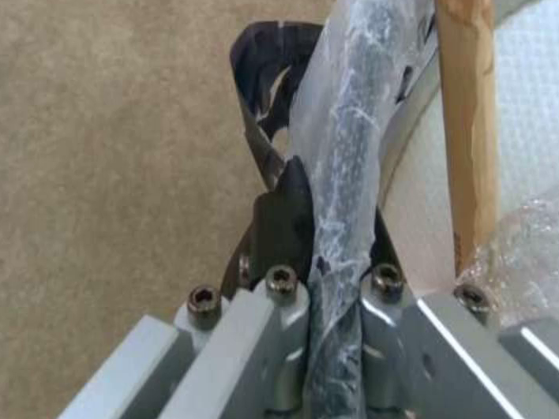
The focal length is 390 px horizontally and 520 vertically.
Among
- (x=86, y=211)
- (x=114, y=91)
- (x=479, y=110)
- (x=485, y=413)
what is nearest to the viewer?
(x=485, y=413)

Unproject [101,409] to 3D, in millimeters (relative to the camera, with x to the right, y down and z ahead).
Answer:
(-30, 25, 65)

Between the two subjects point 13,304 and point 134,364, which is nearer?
point 134,364

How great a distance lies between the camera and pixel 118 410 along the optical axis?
6.6cm

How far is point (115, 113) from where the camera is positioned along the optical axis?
0.471 metres

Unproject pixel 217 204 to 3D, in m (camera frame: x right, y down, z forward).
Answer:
(-0.074, -0.005, 0.463)

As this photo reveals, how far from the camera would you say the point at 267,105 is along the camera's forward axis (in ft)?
0.521

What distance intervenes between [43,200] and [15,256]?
5.2cm

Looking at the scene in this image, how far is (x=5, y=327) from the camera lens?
38.1cm

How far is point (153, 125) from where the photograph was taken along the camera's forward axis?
476mm

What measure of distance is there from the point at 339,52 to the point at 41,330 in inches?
15.80

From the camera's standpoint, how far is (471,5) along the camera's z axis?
103 mm

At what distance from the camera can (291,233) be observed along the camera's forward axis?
110 mm

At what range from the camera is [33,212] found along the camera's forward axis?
41.7 centimetres

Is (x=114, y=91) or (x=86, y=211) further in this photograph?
(x=114, y=91)

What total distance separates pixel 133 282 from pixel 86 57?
0.234 metres

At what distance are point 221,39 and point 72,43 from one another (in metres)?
0.193

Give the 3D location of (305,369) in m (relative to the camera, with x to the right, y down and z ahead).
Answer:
(0.006, 0.029, 0.095)

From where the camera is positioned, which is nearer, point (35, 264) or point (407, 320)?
point (407, 320)

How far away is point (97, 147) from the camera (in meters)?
0.454

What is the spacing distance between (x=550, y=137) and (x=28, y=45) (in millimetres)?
546

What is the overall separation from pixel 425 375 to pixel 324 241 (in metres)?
0.032

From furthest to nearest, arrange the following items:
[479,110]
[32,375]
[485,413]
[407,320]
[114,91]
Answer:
[114,91]
[32,375]
[479,110]
[407,320]
[485,413]
